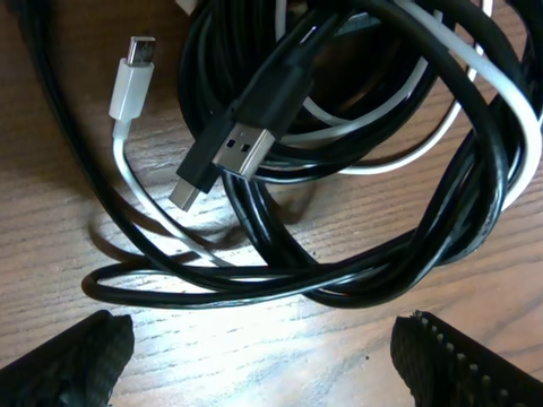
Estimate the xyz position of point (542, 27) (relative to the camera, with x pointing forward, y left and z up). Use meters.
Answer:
(0.078, -0.057, 0.037)

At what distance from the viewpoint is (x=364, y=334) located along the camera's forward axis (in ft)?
0.589

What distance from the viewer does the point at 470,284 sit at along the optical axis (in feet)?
0.609

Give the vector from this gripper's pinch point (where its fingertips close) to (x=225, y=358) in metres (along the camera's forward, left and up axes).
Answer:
(0.068, 0.017, -0.035)

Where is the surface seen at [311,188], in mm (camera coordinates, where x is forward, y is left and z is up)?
(141, -15, 6)

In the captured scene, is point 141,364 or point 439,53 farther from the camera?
point 141,364

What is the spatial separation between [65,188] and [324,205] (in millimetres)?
92

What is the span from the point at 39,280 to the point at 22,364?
0.236 feet

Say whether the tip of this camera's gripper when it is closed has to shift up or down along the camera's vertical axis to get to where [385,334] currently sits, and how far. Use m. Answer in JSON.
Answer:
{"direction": "down", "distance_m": 0.031}

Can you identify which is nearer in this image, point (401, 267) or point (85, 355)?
point (85, 355)

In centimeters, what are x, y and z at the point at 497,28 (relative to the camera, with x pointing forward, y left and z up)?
(7.6, -4.7, 3.6)

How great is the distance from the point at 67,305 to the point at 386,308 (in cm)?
13.8

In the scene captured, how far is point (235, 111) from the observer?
0.093 meters

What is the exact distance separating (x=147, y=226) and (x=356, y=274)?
74mm

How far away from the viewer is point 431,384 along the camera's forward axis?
0.086 meters

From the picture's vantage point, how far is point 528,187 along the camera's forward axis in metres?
0.171

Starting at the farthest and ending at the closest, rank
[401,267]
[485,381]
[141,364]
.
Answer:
[141,364], [401,267], [485,381]

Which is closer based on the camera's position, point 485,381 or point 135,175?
point 485,381

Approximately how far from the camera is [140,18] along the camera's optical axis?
105 mm

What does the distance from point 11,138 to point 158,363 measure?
0.340ft

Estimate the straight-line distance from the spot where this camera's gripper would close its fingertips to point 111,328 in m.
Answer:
0.039

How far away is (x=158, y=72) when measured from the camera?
0.112 m

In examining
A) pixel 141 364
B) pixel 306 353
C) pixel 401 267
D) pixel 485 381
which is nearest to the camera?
pixel 485 381

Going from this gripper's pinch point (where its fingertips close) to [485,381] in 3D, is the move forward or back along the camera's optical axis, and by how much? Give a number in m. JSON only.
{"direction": "back", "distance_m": 0.028}

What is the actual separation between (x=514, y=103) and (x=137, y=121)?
0.101 m

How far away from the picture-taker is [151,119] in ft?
0.383

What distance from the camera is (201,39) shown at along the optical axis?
0.334 ft
